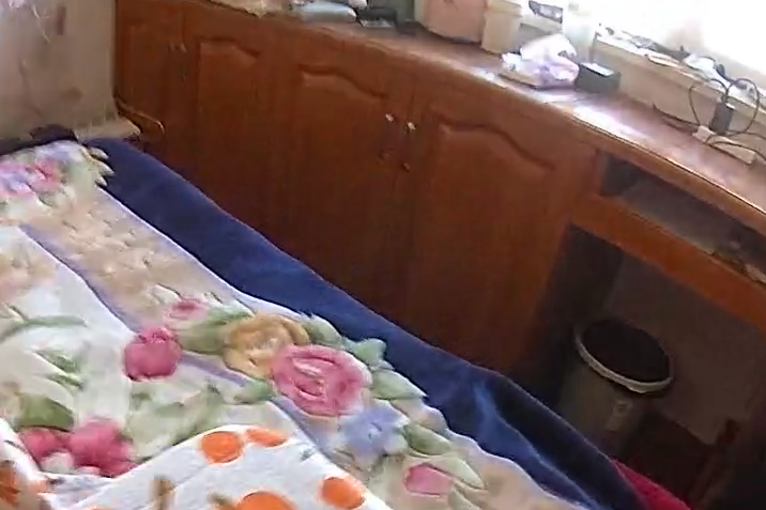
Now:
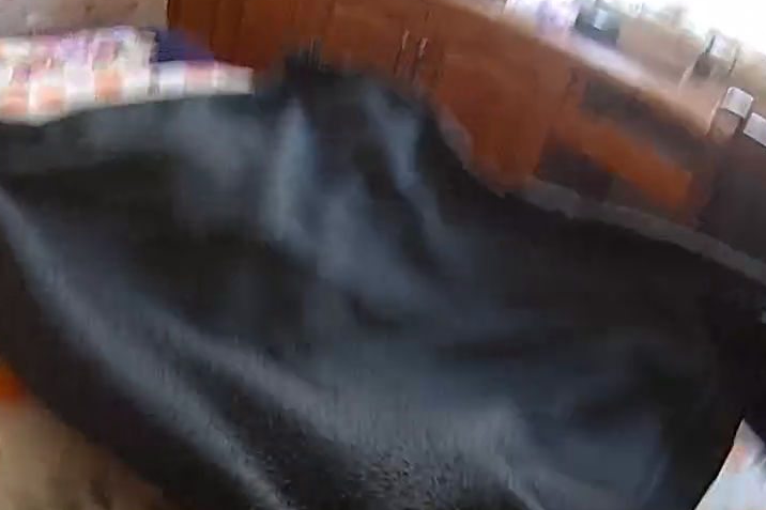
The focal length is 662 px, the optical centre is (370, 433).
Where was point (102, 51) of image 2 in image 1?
[47, 173]
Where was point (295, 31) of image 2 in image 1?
[260, 109]
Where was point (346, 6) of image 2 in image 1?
[315, 79]
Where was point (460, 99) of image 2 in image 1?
[462, 184]
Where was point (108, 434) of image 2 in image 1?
out of view
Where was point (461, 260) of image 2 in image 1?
out of view
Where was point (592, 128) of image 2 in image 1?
[618, 213]
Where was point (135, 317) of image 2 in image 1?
out of view
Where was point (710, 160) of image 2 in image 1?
out of view
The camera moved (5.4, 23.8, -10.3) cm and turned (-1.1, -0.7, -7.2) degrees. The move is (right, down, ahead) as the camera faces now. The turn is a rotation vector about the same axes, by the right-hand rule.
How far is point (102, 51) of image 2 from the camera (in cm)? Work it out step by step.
Same point in image 1: (47, 173)
Lens distortion: too large to triangulate
Depth by eye: about 108.0 cm
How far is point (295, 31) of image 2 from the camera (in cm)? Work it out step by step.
Same point in image 1: (260, 109)
Lens distortion: too large to triangulate
Depth by eye: about 146.7 cm
